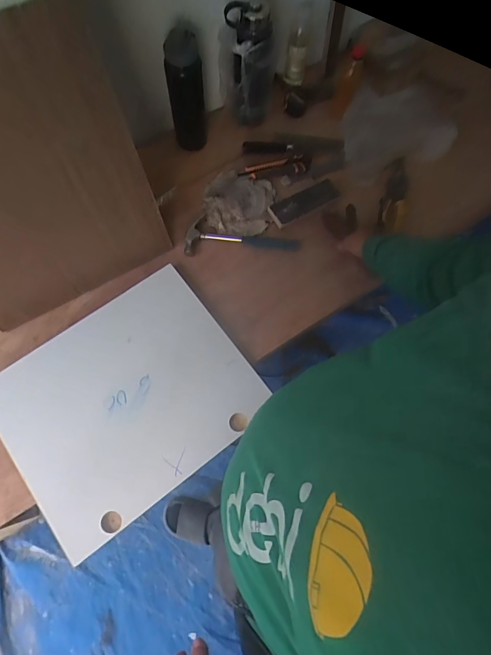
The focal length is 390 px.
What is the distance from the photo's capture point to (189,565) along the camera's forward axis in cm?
124.8

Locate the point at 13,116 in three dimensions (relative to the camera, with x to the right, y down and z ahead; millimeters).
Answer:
(-330, -301, 549)

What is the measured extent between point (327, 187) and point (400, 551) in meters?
0.869

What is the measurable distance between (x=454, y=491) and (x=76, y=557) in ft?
2.339

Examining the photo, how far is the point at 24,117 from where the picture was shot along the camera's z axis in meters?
0.557

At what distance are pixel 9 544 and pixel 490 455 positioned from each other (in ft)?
5.062

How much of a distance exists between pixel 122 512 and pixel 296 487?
0.569 m

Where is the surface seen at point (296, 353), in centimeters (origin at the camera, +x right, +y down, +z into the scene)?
(18.7, 9.7, 142.0)

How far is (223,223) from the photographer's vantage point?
87.9 centimetres

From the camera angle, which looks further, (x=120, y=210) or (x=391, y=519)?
(x=120, y=210)

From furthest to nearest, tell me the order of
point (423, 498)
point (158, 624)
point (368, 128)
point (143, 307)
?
point (158, 624), point (368, 128), point (143, 307), point (423, 498)

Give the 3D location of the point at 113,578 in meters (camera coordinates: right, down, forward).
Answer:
(-0.429, 0.814, 1.250)

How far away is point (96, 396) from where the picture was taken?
0.745 m

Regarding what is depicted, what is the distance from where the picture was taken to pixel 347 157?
905mm

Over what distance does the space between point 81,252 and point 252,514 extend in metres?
0.648

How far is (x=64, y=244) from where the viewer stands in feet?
2.464

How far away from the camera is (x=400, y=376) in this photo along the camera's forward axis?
0.848 feet

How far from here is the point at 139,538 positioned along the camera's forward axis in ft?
4.201

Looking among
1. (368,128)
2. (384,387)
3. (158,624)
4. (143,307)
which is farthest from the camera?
(158,624)

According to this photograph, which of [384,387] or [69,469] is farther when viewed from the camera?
[69,469]

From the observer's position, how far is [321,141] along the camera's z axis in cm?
97.9

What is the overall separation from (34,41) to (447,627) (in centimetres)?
68.3

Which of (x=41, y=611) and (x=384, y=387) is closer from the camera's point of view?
(x=384, y=387)
